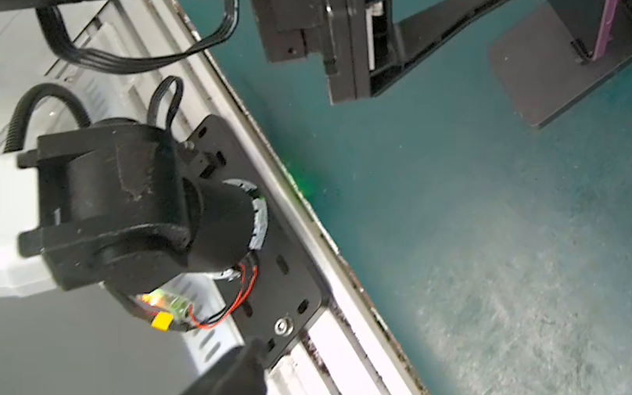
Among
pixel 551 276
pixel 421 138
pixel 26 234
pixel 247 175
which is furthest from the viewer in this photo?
pixel 247 175

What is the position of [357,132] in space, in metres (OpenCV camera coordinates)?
(0.033, -0.047, 0.428)

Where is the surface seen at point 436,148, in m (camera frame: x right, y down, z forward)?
(0.086, -0.032, 0.384)

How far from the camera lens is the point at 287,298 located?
436 mm

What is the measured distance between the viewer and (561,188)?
0.322 metres

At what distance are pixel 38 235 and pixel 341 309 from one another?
182 mm

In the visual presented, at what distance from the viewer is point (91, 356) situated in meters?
0.561

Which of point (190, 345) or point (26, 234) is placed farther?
point (190, 345)

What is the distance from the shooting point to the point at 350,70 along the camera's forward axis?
17.6 cm

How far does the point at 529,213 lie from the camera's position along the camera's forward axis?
1.099ft

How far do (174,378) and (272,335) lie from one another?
0.329 feet

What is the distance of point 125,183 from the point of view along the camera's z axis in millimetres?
362

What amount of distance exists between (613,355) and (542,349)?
4.3cm

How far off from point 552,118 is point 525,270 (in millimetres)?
95

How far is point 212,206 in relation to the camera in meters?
0.426

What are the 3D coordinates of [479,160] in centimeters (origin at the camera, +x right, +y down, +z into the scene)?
(11.2, -2.1, 36.1)

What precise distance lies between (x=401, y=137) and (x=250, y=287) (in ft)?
0.502

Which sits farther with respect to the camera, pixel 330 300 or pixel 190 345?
pixel 190 345

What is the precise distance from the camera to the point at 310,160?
1.488 feet

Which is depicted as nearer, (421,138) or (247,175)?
(421,138)

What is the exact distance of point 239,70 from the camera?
1.699 ft

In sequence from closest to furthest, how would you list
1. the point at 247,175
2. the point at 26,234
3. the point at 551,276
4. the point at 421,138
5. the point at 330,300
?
the point at 551,276 → the point at 26,234 → the point at 421,138 → the point at 330,300 → the point at 247,175

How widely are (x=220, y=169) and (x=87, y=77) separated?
0.233 m
